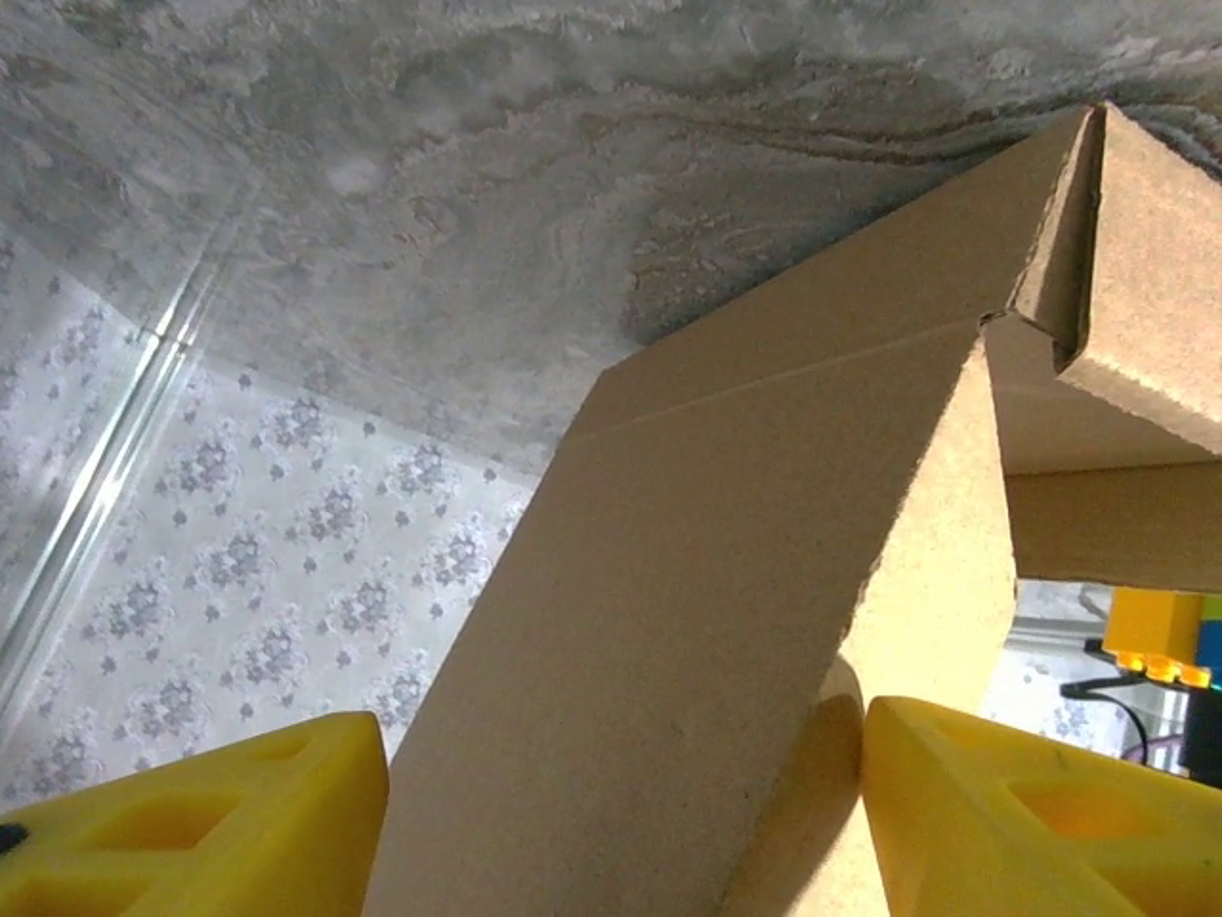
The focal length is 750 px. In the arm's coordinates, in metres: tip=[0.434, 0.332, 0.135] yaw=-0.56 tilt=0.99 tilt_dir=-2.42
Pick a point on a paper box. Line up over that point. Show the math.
Paper box: at (764, 535)
Going straight down, the gripper lands at: (897, 24)
Gap right in the picture ≈ 0.010 m, after correcting for the viewing angle (in raw pixels, the point is left of the landing spot)
Gap up in the picture ≈ -0.024 m
Picture right, in the arm's axes = (cos(yaw), sin(yaw)) = (cos(-0.56), sin(-0.56)) = (0.847, -0.531)
Picture up, in the arm's axes = (-sin(yaw), cos(yaw)) = (0.531, 0.847)
Move = gap right × picture right + gap up × picture up = 0.010 × (0.847, -0.531) + (-0.024) × (0.531, 0.847) = (-0.004, -0.026) m
New position = tip + move = (0.434, 0.332) + (-0.004, -0.026) = (0.430, 0.306) m
Length of the move = √((-0.004)² + (-0.026)²) = 0.026 m
Already lined up (within 0.02 m)? 0.026 ≥ 0.02, so no
